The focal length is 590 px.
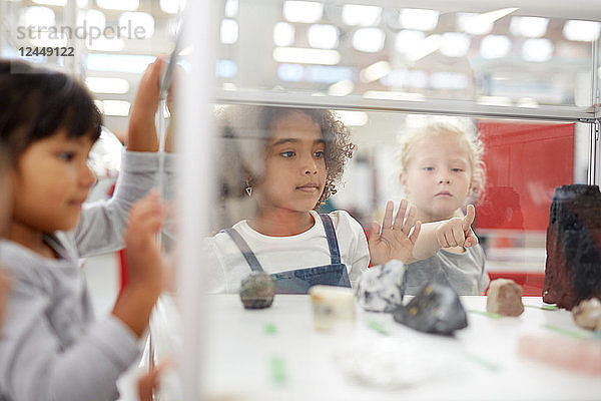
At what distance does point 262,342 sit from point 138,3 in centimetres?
46

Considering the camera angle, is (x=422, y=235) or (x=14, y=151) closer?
(x=14, y=151)

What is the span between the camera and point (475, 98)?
1154 mm

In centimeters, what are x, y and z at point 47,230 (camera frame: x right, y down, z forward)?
(-29, 3, 67)

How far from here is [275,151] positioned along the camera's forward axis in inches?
43.5

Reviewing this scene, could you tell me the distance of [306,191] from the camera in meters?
1.14

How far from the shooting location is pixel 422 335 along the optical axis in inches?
29.4

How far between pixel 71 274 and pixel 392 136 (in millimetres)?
690

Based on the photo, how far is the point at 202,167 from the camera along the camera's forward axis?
0.51 m

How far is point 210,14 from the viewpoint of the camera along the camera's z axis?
1.66ft

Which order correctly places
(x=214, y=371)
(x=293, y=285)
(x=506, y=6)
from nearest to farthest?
1. (x=214, y=371)
2. (x=506, y=6)
3. (x=293, y=285)

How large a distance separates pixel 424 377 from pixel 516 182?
728 mm

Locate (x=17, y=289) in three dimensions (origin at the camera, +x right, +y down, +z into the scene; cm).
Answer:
(-28, 9, 59)

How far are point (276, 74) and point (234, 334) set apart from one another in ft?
1.82

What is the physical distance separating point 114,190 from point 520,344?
0.56 metres

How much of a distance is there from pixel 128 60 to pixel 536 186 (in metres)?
0.85

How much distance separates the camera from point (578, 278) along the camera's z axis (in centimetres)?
97

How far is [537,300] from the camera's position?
1.04m

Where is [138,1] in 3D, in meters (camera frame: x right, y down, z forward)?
(-0.21, -0.26, 0.77)

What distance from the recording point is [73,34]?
73cm

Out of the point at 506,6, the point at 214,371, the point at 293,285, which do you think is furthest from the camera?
the point at 293,285

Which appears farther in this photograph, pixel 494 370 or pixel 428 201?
pixel 428 201

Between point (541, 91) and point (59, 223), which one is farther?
point (541, 91)
